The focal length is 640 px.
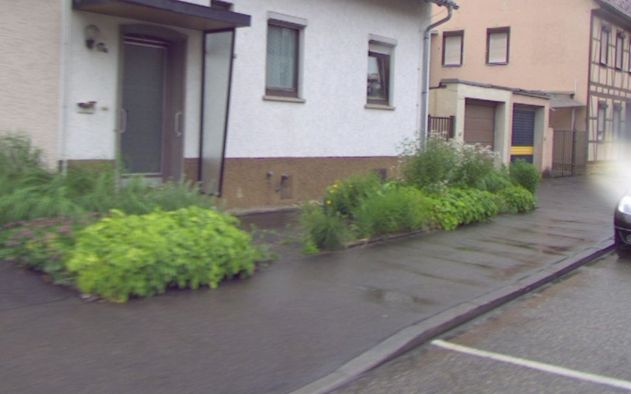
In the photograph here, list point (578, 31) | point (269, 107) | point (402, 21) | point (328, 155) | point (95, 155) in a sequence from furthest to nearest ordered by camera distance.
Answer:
1. point (578, 31)
2. point (402, 21)
3. point (328, 155)
4. point (269, 107)
5. point (95, 155)

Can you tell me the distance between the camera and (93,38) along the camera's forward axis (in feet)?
26.1

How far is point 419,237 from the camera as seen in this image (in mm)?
9103

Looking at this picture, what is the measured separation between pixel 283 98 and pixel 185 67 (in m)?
2.31

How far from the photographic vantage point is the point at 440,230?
31.3 ft

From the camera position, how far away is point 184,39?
9187mm

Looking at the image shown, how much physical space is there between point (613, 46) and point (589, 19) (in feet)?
7.44

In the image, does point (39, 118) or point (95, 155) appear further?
point (95, 155)

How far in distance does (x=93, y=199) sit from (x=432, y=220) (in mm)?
5147

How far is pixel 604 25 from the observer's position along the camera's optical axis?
80.4 ft

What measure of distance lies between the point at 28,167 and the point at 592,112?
70.7 feet

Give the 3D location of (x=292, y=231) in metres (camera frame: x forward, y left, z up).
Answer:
(8.34, 0.31, -0.41)

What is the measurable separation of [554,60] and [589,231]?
16.2 m

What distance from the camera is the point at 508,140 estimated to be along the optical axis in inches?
749

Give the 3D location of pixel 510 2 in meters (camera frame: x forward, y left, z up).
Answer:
(25.54, -7.41, 7.21)

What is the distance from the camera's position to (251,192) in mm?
10630

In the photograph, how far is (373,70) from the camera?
44.8 ft

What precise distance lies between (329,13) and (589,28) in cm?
1551

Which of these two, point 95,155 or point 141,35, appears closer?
point 95,155

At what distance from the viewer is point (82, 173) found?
22.7 feet

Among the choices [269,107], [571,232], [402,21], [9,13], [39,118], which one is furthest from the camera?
[402,21]

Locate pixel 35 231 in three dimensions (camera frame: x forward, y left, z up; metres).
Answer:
(5.43, 2.45, -0.30)

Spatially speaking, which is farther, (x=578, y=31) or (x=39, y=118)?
(x=578, y=31)
